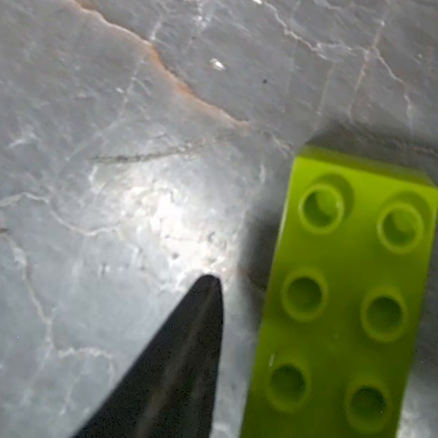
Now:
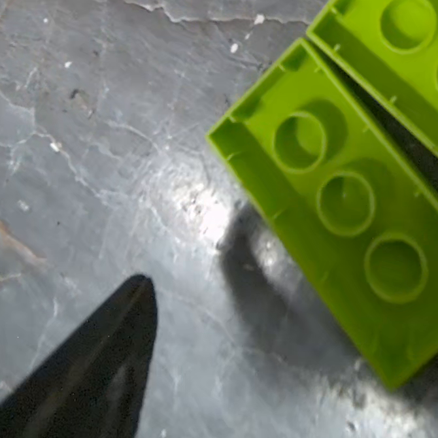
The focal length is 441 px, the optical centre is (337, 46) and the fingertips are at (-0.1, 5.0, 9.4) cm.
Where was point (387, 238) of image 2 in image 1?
out of view
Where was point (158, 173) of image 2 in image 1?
[387, 22]
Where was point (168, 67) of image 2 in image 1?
out of view
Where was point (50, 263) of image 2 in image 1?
[255, 126]
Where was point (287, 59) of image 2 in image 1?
out of view
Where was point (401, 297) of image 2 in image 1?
out of view
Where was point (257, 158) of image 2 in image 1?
out of view
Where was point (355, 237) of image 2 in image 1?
out of view
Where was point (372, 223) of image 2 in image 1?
out of view
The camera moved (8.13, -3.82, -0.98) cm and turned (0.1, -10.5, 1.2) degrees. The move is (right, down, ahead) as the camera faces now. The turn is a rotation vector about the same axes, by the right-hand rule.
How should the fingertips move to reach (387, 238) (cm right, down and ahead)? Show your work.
Same point in image 1: out of view, so can't triangulate
Depth ≈ 9.3 cm
Right of the camera ≈ 1.1 cm
Down from the camera ≈ 3.8 cm
Offset = (right, down, depth) - fingertips = (1.1, 3.8, 9.3) - (-0.1, 5.0, 9.4) = (1.2, -1.2, -0.1) cm
Would the fingertips close on that exact spot? maybe
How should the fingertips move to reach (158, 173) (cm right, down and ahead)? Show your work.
Same point in image 1: (387, 22)
Lens distortion: small
Corrected for the turn = (387, 22) rotated by (-0.1, 10.5, -1.2) degrees = (471, 20)
Parallax in x = 471 - 158 = 313 px
Pixels from centre = 471 - 337 = 134 px
Depth = (focal length * move right - pixels from centre * move ahead) / parallax = (441 * 8.13 - 134 * (-0.98)) / 313 = (3585.33 - (-131.32)) / 313 = 3716.65 / 313 = 11.9 cm
Right of the camera ≈ -4.8 cm
Down from the camera ≈ 3.2 cm
Offset = (right, down, depth) - fingertips = (-4.8, 3.2, 11.9) - (-0.1, 5.0, 9.4) = (-4.7, -1.8, 2.5) cm
Would the fingertips close on that exact spot? no
